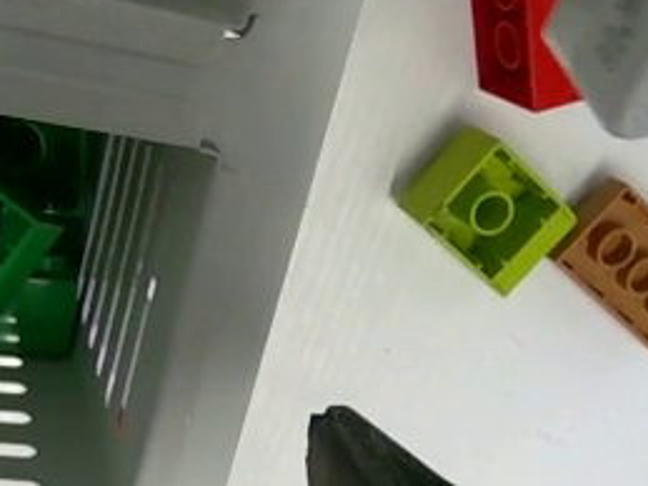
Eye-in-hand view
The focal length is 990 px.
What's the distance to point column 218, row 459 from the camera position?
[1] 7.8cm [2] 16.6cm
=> 2
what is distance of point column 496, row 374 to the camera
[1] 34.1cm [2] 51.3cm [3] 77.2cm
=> 1
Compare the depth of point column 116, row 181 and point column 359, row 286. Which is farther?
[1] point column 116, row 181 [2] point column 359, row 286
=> 2
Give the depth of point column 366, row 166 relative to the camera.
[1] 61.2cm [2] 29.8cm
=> 2
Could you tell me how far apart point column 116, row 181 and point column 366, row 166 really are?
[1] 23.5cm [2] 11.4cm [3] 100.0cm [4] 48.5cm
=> 2
